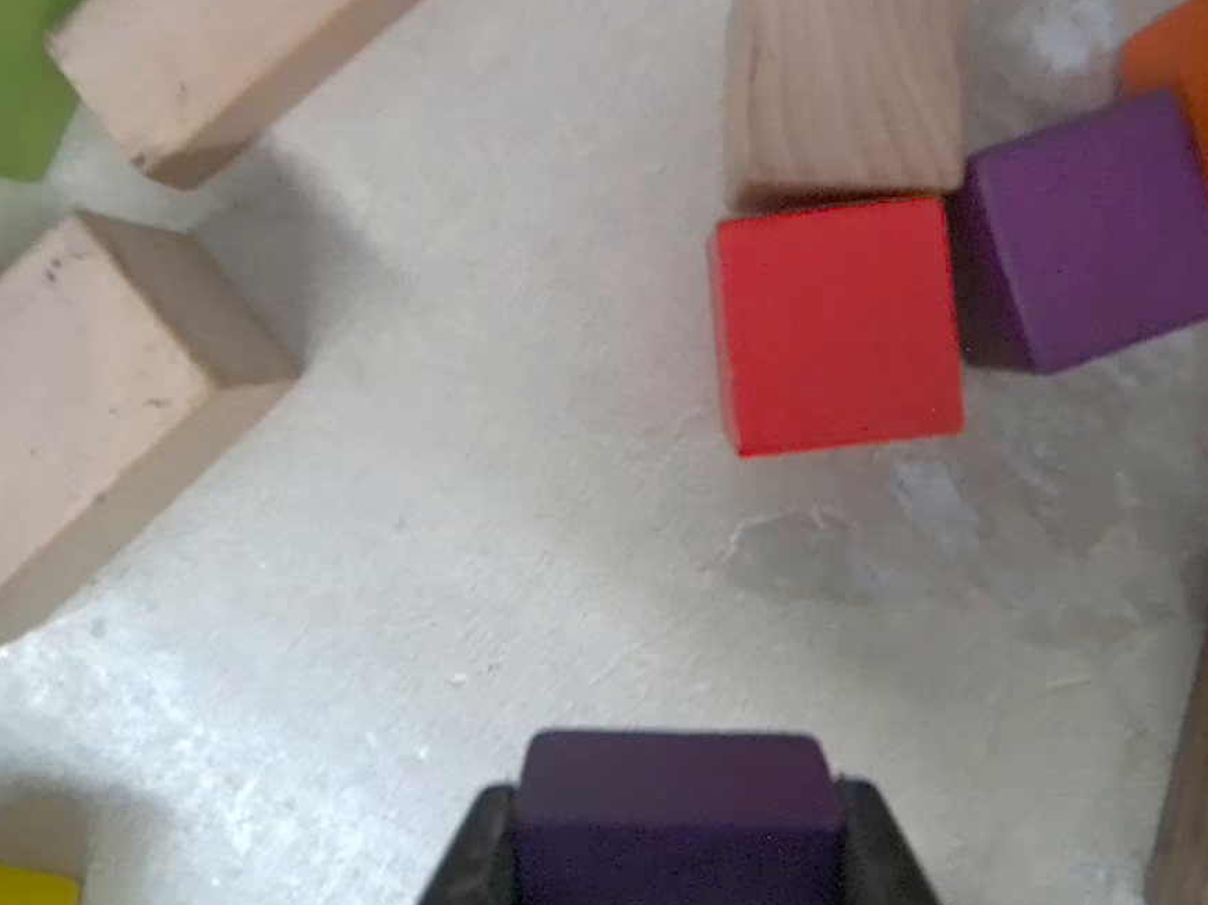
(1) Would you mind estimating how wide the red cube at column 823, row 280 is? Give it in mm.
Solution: 32
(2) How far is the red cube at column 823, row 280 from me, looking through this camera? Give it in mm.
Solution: 124
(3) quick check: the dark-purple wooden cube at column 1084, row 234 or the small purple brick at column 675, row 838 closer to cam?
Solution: small purple brick
